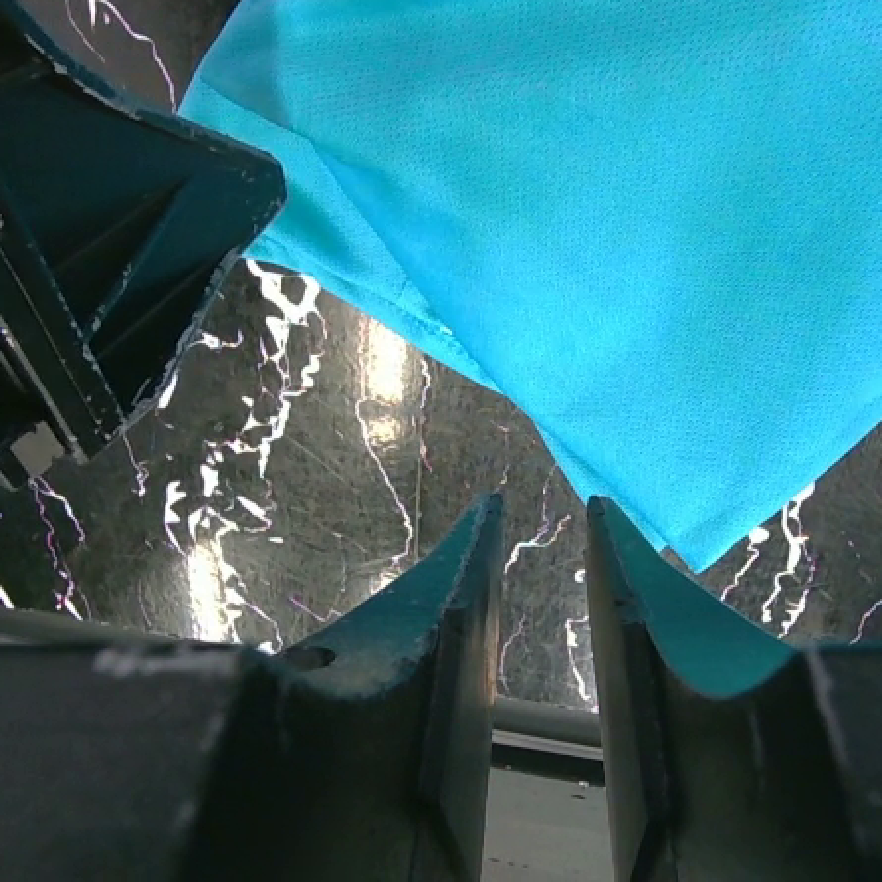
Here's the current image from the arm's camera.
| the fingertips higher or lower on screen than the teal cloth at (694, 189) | Lower. |
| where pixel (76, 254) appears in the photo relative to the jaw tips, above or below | Above. |
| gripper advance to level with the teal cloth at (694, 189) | 0.083 m. |
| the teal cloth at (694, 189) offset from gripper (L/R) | 0.037 m to the right. |
